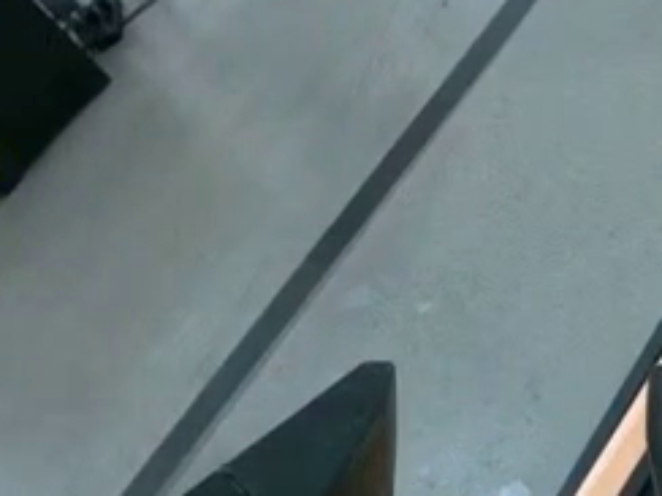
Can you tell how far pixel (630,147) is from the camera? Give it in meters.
1.465 meters.
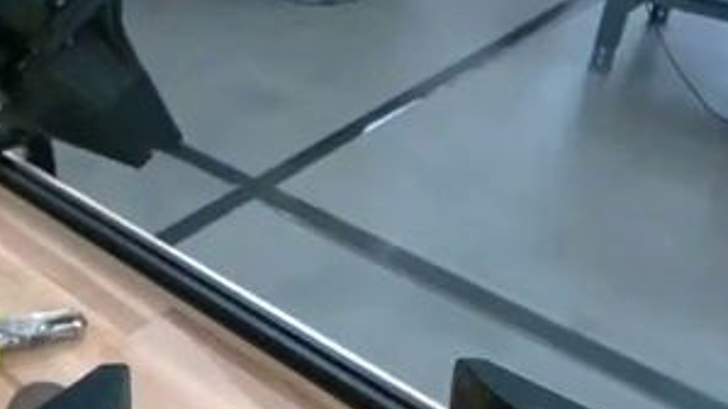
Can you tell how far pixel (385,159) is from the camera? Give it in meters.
2.416 meters.
